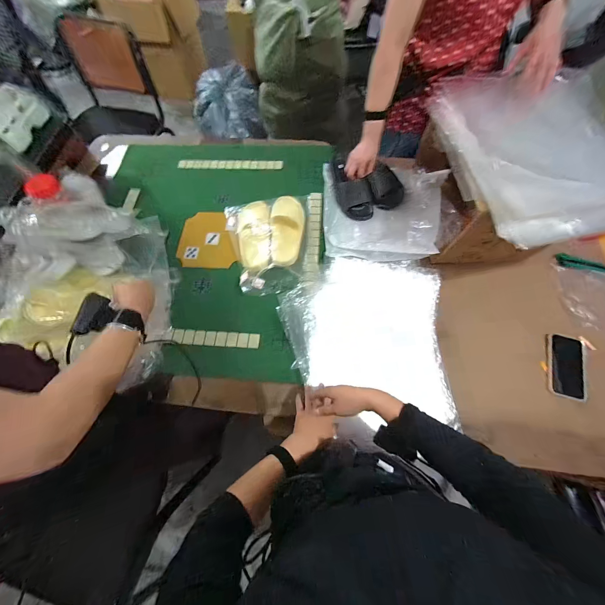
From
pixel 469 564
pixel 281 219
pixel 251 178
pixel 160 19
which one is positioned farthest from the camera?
pixel 160 19

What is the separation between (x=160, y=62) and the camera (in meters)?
1.69

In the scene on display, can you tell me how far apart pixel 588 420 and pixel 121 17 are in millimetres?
2832

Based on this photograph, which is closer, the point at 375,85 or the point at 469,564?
the point at 469,564

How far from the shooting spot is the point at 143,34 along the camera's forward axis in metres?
1.61

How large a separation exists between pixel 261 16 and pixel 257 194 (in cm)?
77.7

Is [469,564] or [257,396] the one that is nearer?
[469,564]

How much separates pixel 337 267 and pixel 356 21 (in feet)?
5.54

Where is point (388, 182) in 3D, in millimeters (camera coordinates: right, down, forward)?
(276, -383, 831)

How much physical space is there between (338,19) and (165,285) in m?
1.29

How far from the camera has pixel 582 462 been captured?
2.082 ft

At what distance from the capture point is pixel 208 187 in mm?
989

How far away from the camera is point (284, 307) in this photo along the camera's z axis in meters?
0.70

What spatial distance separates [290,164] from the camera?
3.292 feet

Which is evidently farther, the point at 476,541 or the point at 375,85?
the point at 375,85

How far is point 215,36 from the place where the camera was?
1.77 metres

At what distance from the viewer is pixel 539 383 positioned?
683mm

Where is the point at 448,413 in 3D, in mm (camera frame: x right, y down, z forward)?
(335, 255, 595)

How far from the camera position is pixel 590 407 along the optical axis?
24.82 inches

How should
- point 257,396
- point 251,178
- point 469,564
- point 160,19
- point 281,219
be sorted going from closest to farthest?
point 469,564
point 257,396
point 281,219
point 251,178
point 160,19

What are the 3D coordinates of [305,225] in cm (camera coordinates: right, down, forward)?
(0.9, -24.4, 82.4)

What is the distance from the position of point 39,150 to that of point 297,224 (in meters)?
0.89

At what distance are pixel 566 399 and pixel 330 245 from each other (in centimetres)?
71.8
